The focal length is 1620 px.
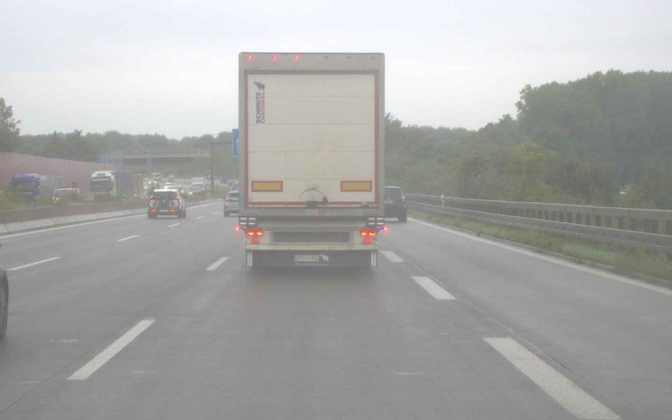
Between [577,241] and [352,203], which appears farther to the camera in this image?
[577,241]

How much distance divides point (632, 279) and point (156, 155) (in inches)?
332

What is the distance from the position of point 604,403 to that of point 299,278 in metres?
16.3

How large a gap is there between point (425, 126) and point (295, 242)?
118 inches

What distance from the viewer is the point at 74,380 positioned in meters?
13.2

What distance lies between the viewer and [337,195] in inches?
1095

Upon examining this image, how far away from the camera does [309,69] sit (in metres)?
27.7

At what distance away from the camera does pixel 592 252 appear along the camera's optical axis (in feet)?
115

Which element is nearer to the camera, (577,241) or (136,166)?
(136,166)

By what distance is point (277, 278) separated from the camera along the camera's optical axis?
91.1 feet

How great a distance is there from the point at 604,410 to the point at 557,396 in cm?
81

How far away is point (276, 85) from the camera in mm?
27712

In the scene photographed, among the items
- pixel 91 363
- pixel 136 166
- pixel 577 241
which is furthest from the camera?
pixel 577 241

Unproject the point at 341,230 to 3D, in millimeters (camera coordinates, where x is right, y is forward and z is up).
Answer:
(97, 27653, -339)

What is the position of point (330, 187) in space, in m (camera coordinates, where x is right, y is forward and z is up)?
(-0.09, 27.80, 0.39)

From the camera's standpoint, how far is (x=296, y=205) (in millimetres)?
27800

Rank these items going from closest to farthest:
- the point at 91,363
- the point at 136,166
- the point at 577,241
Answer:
the point at 91,363 < the point at 136,166 < the point at 577,241

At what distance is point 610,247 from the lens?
117 ft

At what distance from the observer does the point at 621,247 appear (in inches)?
1384

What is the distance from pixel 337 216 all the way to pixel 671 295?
6.45 meters

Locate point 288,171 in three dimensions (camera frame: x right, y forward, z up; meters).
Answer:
(-0.81, 27.77, 0.66)

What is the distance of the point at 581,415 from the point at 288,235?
16.8 metres
